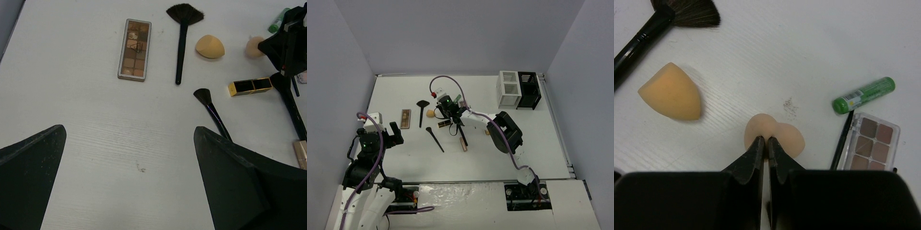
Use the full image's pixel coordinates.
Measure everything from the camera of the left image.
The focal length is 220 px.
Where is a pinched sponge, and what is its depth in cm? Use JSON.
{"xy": [253, 47], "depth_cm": 40.9}
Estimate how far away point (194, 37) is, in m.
0.442
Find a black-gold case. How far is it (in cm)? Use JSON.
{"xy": [250, 86], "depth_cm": 39.6}
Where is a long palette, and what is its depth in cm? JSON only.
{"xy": [134, 49], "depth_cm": 41.9}
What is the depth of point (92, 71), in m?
0.403
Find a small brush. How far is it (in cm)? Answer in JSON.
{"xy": [211, 109], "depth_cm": 39.0}
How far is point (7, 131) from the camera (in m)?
0.359
